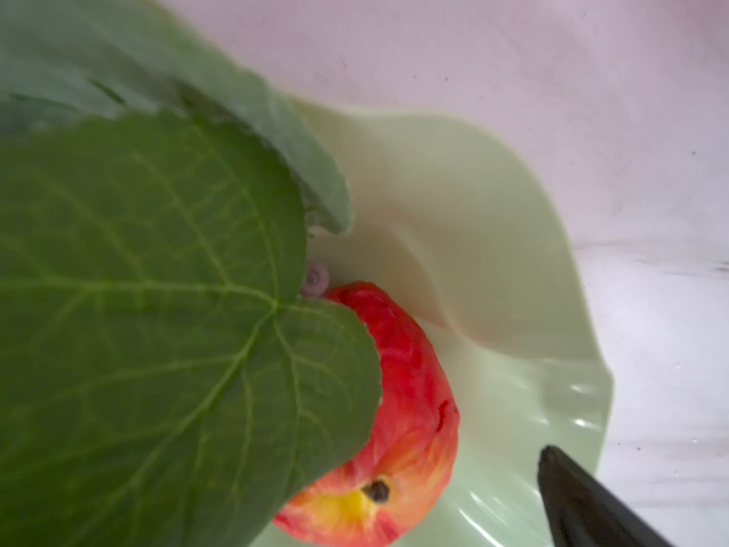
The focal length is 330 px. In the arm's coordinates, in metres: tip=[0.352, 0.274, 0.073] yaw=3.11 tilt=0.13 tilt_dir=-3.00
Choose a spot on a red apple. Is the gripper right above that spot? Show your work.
Red apple: at (356, 510)
Where the gripper would land: (371, 465)
Error right in the picture: about -0.006 m
Error up in the picture: about -0.006 m
Picture right, in the arm's axes = (cos(yaw), sin(yaw)) = (cos(3.11), sin(3.11)) = (-1.000, 0.032)
Picture up, in the arm's axes = (-sin(yaw), cos(yaw)) = (-0.032, -1.000)
Move = error right * picture right + error up * picture up = -0.006 * (-1.000, 0.032) + (-0.006) * (-0.032, -1.000) = (0.006, 0.006) m
New position = tip + move = (0.352, 0.274) + (0.006, 0.006) = (0.358, 0.280) m
Length of the move = sqrt(0.006^2 + 0.006^2) = 0.008 m
Lined up (within 0.02 m)? 0.008 < 0.02, so yes
